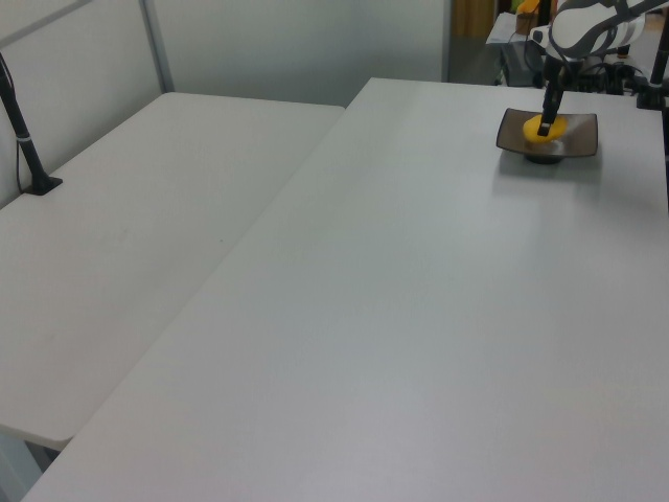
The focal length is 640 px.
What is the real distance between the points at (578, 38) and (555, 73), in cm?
19.2
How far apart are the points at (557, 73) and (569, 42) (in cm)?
17.8
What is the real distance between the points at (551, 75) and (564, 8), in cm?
19.9
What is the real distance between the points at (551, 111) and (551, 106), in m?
0.013
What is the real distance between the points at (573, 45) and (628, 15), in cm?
11.1
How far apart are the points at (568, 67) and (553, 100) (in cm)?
7.1
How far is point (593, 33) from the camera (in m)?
1.117
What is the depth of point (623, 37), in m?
1.171
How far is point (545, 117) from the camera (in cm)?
136.8
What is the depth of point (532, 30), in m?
1.353
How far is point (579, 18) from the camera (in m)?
1.123
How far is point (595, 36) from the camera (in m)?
1.120
